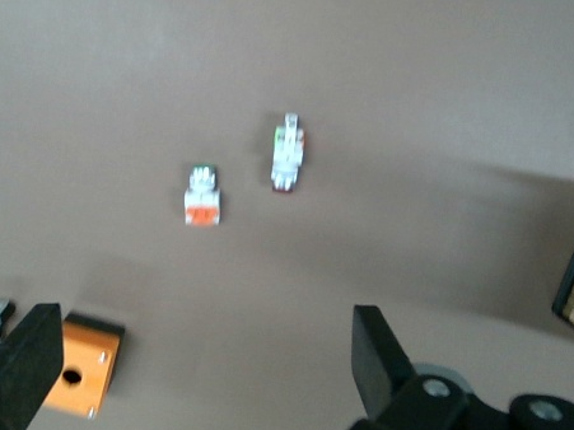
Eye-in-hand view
Question: Based on the wrist camera image, which vertical direction must the end effector shift to point directly at the orange box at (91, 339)?
Answer: Down.

Question: Moving forward 70 cm along where it's aimed, does the hand stay short of the orange box? (Y/N)
Answer: N.

Question: Operator check: the orange box left or right of TCP?
Answer: Left.

